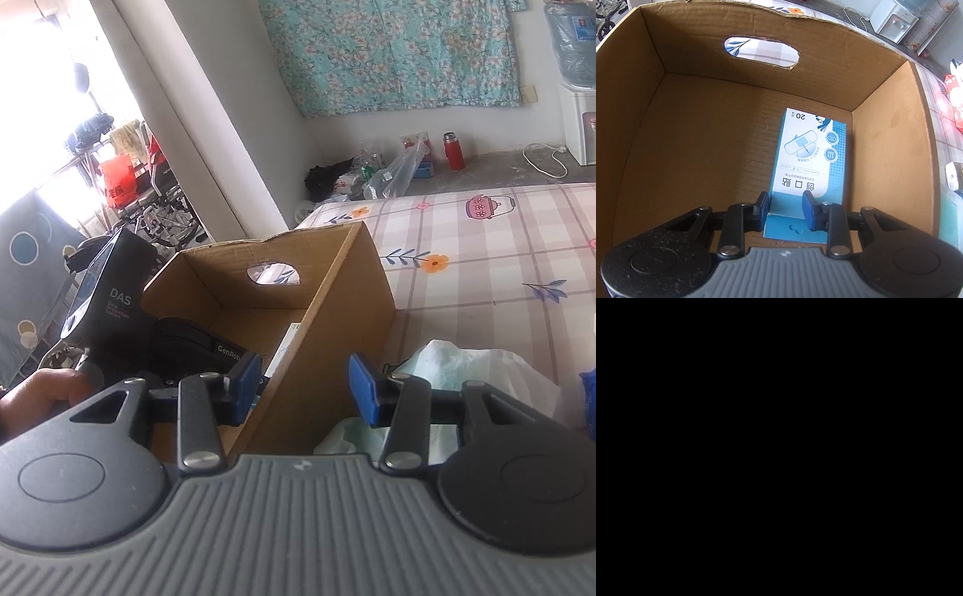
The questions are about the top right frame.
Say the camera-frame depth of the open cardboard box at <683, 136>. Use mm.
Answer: roughly 186 mm
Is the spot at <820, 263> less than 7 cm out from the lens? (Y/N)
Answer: Y
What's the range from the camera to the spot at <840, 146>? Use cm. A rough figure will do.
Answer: roughly 16 cm
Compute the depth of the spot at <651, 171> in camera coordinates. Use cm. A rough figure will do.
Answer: roughly 17 cm
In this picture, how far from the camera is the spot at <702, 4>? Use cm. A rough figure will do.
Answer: roughly 13 cm
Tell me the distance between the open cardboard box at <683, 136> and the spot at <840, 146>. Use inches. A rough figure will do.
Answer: roughly 6 in
